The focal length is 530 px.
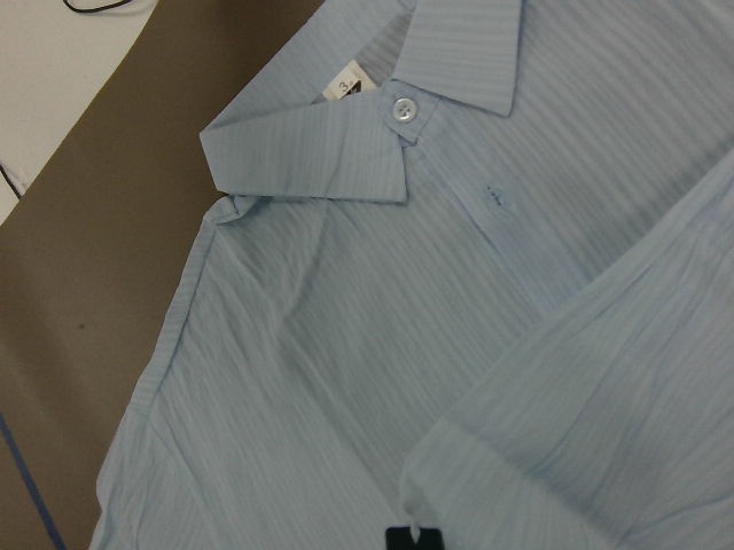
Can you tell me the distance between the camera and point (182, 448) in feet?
1.106

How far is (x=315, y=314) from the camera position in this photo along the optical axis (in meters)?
0.298

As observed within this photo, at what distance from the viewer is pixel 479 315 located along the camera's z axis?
261 millimetres

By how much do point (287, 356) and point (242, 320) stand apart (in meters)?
0.038

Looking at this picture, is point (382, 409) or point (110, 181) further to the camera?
point (110, 181)

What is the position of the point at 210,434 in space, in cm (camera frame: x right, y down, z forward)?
(-9.8, 10.0, 32.8)

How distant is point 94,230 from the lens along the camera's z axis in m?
0.370

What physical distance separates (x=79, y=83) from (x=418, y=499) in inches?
20.76

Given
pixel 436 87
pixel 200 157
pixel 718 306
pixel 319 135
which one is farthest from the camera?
pixel 200 157

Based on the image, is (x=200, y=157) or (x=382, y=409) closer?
(x=382, y=409)

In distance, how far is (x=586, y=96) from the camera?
0.242m

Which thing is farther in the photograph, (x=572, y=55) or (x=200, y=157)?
(x=200, y=157)

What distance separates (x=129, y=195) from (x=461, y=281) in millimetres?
235

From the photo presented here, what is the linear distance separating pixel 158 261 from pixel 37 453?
0.186 m

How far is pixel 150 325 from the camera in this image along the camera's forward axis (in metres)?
0.349

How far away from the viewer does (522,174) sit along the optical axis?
25.3 centimetres

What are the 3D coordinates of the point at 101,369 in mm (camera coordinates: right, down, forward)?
(-185, 67, 367)

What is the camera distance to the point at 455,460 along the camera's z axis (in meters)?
0.214

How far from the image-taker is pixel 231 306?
32.3 centimetres

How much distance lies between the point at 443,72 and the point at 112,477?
334 mm

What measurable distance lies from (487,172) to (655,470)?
0.151 m

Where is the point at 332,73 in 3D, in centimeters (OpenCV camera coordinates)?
(-2.0, -11.1, 29.5)

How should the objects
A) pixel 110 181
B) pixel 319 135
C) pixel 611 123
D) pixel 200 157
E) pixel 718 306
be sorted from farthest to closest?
pixel 110 181 > pixel 200 157 > pixel 319 135 > pixel 611 123 > pixel 718 306
